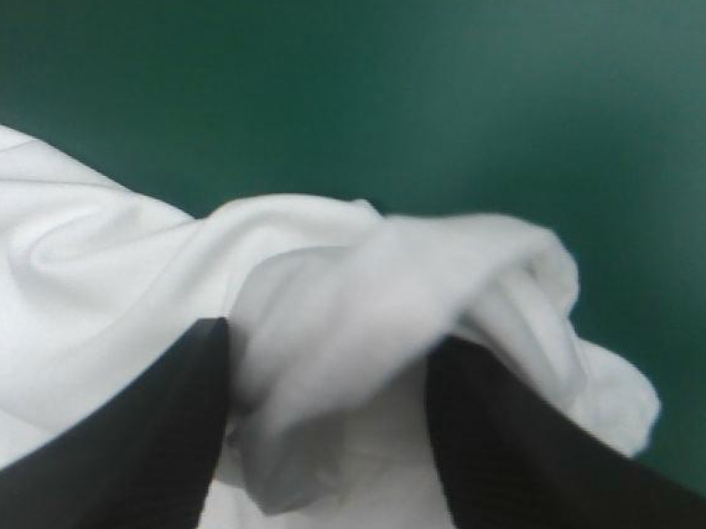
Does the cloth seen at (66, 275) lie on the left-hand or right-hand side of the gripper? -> left
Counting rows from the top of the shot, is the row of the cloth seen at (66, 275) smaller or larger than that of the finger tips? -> Smaller.
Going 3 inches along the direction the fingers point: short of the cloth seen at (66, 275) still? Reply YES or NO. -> NO.
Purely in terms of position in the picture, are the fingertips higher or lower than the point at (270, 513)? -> Higher.
